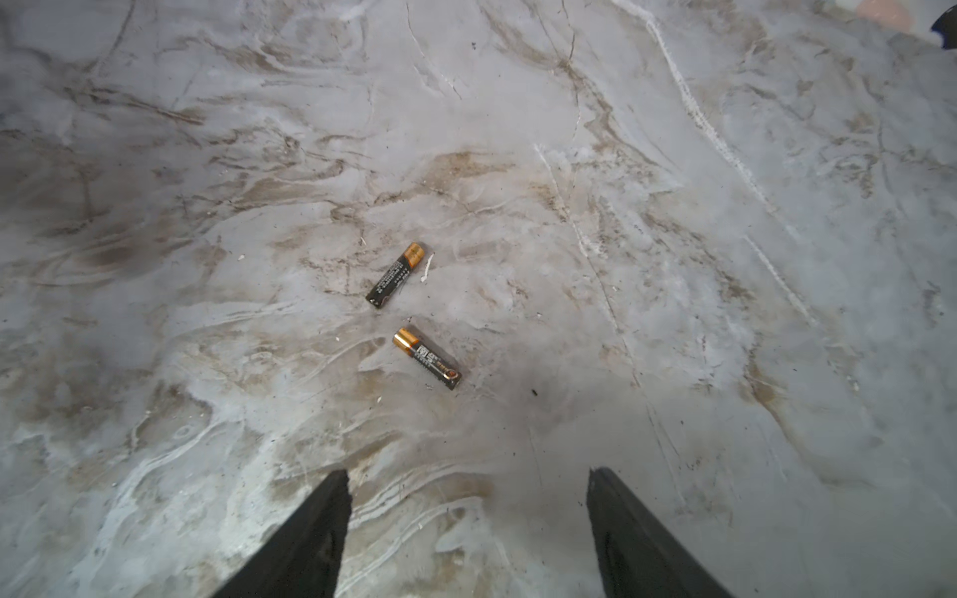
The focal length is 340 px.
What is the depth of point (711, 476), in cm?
18.6
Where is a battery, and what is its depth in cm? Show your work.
Location: (406, 341)
Opposite edges: (396, 332), (457, 383)
Size in the image = sqrt((457 - 396)^2 + (383 - 332)^2) = 80 px
Actual size: about 4.2 cm
Distance from the camera = focal length * actual size / size in the image = 340 * 4.2 / 80 = 17.9 cm
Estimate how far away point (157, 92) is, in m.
0.230
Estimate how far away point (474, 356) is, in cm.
19.5
